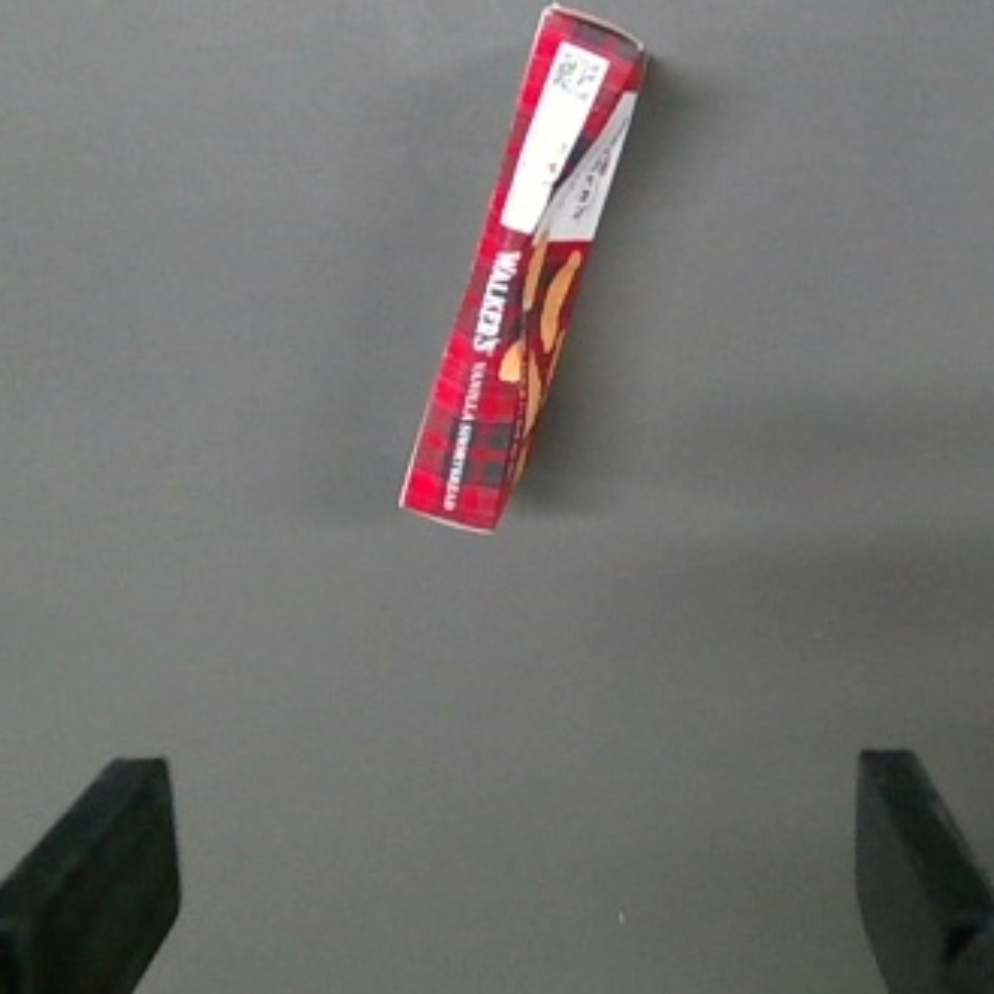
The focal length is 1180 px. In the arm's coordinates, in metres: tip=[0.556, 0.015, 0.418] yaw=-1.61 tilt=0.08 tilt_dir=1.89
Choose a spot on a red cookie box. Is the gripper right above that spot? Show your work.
Red cookie box: at (530, 282)
Going straight down, the gripper lands at: (630, 329)
Gap right in the image: about -0.036 m
Gap up in the image: about 0.033 m
Image right, in the arm's axes = (cos(yaw), sin(yaw)) = (cos(-1.61), sin(-1.61)) = (-0.039, -0.999)
Image up, in the arm's axes = (-sin(yaw), cos(yaw)) = (0.999, -0.039)
Move = gap right * image right + gap up * image up = -0.036 * (-0.039, -0.999) + 0.033 * (0.999, -0.039) = (0.034, 0.035) m
Goal = tip + move = (0.556, 0.015) + (0.034, 0.035) = (0.590, 0.050) m
Distance to move = sqrt(0.034^2 + 0.035^2) = 0.049 m
Lined up (within 0.02 m)? 0.049 >= 0.02, so no
